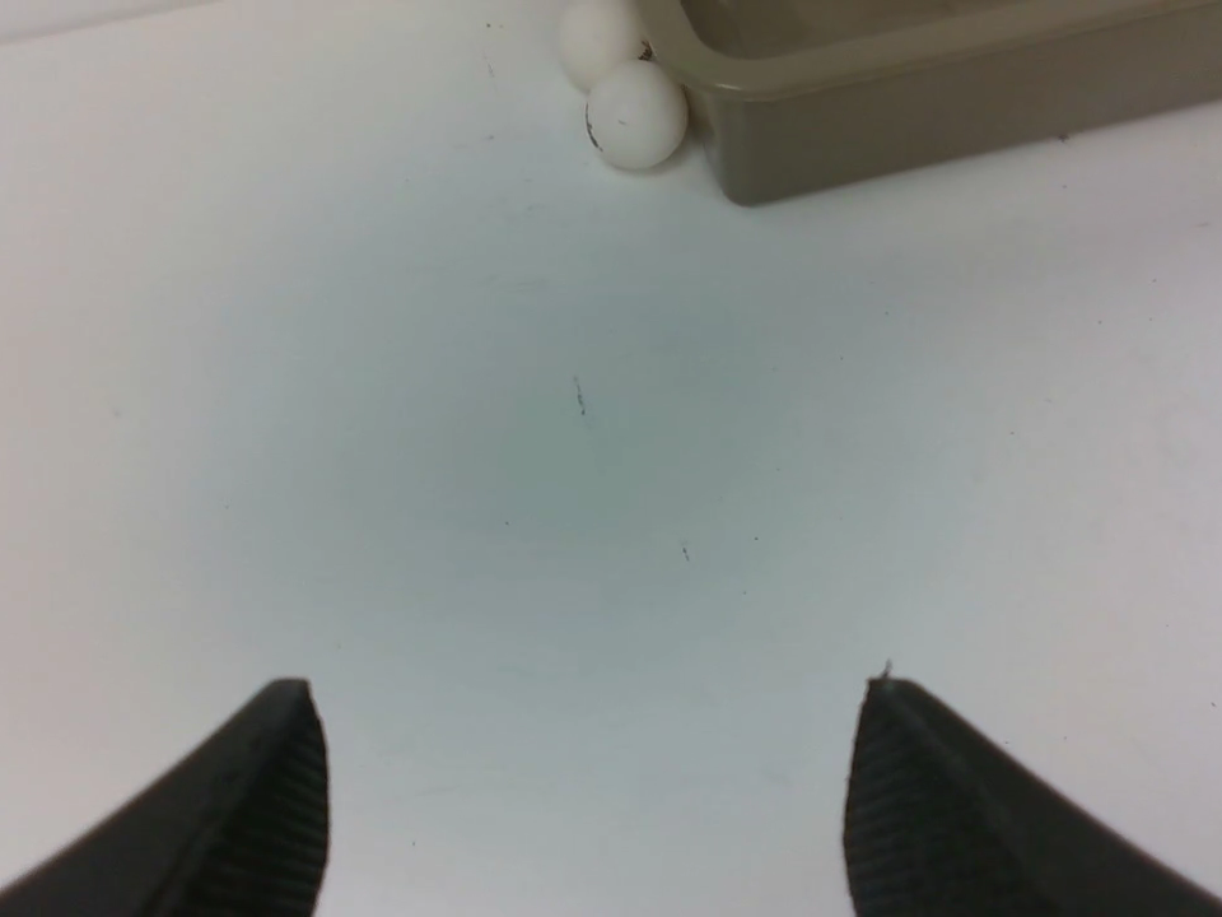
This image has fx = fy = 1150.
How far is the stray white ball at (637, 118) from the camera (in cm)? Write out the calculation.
True size ≈ 3.8 cm
Endpoints: (600, 81), (671, 152)
Apparent size = sqrt((671 - 600)^2 + (152 - 81)^2) = 100 px
Depth = focal length * true size / apparent size = 1150 * 3.8 / 100 = 43.7 cm
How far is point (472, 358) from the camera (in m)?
0.415
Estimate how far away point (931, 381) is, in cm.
40.3
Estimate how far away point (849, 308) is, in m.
0.420
